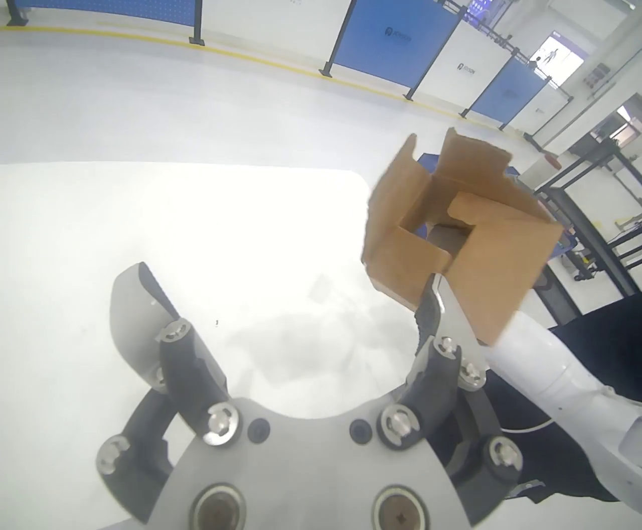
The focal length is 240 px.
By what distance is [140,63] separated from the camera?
6.034 feet

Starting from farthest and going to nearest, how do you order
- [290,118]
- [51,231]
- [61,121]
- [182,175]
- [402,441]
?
[290,118] > [61,121] > [182,175] > [51,231] > [402,441]

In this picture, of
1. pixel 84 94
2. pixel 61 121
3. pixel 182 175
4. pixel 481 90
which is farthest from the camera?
pixel 481 90

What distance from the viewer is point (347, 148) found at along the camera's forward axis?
2256 millimetres

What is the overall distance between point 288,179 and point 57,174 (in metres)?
0.482

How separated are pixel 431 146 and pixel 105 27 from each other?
3612 millimetres

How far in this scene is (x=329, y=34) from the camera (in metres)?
2.573

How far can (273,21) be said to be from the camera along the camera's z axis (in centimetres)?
234.2

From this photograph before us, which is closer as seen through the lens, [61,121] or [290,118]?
[61,121]

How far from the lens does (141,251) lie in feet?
1.359

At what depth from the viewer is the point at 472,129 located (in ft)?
12.686

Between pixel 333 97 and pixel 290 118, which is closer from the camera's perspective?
pixel 290 118

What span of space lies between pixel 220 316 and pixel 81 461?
0.245 meters

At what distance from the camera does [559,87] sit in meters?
3.814

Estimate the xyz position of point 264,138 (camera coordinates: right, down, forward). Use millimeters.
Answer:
(-376, -1007, 1893)

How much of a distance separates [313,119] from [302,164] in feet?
2.445

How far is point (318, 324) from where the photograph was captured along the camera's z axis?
18.24 inches

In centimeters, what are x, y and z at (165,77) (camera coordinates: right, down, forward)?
(-120.2, -154.1, 186.5)

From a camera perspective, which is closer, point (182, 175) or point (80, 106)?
point (182, 175)

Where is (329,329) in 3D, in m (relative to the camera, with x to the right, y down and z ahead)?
(0.034, 0.126, 0.466)

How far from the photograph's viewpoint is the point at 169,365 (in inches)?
2.66

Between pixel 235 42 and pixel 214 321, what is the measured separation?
3.264 meters

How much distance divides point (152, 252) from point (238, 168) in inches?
11.87
